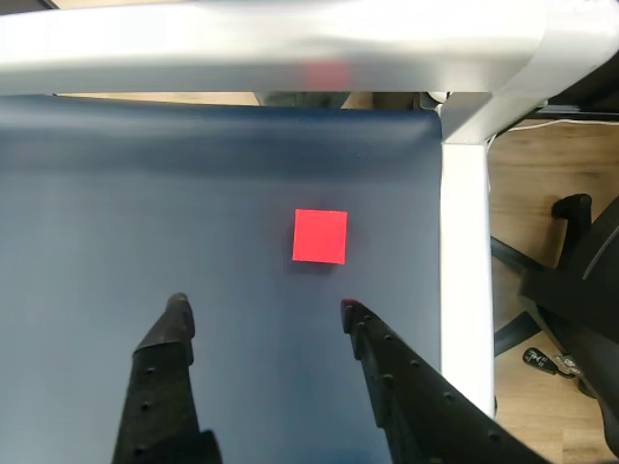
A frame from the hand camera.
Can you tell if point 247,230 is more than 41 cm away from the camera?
No.

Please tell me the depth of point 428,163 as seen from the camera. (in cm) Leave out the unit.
22.0

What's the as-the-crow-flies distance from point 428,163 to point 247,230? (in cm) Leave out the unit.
14.5

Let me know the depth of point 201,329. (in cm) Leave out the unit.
22.2

